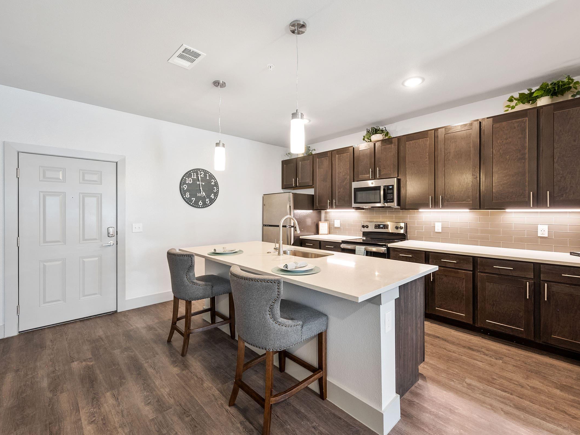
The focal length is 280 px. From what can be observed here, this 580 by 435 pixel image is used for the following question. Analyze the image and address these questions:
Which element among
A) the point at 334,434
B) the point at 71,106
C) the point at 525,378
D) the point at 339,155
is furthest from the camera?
the point at 339,155

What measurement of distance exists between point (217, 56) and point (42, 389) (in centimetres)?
288

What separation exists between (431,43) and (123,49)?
2.44m

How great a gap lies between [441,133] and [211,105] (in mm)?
2796

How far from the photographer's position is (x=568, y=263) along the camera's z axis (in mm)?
2181

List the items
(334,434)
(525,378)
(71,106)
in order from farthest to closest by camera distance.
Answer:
(71,106) > (525,378) > (334,434)

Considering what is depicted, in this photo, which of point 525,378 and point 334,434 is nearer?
point 334,434

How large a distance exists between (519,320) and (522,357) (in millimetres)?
332

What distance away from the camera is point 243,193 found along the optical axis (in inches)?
192

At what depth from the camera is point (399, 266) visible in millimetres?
2005

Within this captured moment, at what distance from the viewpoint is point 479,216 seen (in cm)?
318

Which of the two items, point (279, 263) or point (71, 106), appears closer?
point (279, 263)

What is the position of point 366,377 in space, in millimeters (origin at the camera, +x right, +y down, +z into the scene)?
(458, 957, 1624)

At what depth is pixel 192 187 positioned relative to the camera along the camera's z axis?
428cm

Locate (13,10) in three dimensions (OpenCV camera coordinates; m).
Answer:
(-1.78, -1.34, 1.87)

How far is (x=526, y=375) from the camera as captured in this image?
2038mm

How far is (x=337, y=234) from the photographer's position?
4879 millimetres

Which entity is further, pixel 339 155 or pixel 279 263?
pixel 339 155

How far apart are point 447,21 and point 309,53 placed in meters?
1.01

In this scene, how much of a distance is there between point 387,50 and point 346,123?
188cm

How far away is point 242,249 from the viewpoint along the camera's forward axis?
294cm

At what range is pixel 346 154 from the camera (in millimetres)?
4322

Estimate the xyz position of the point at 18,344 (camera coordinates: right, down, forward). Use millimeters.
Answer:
(-2658, 1246, 2834)
